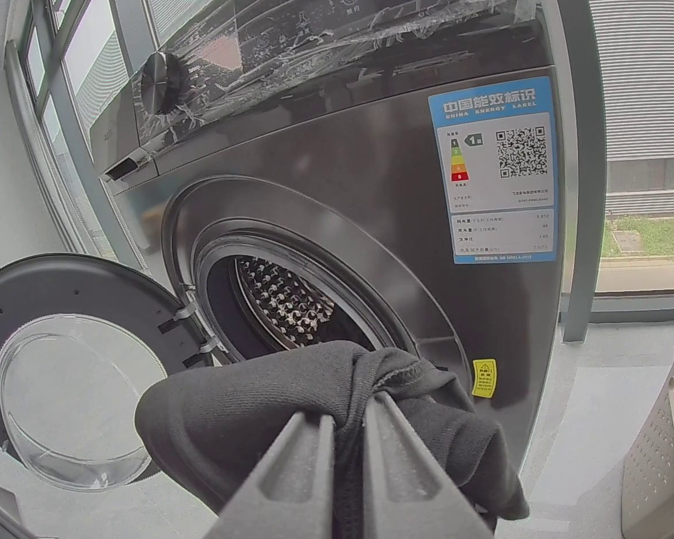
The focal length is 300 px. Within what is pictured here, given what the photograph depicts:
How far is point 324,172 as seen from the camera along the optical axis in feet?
0.660

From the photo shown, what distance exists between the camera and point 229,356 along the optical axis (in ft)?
1.731

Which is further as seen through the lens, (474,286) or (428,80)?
(474,286)

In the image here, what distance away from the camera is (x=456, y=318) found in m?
0.221

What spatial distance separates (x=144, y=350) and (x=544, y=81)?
1.846ft

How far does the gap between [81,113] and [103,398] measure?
242.1cm

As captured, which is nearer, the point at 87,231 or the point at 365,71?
the point at 365,71

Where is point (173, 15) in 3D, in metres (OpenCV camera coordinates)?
(-0.722, -1.075, 0.897)

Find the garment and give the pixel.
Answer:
(307, 403)

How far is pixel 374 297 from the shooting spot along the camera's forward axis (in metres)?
0.262

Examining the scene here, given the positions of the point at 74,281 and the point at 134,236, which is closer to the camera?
the point at 74,281

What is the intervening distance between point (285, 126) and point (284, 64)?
0.044m

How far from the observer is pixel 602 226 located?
52.0 centimetres

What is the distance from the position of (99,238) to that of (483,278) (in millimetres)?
3414

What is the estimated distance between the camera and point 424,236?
19.4 cm

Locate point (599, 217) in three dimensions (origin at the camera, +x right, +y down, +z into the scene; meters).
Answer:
(0.581, -0.097, 0.513)

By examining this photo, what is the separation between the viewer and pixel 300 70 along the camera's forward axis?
0.158 m

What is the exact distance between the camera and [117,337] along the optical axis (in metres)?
0.388
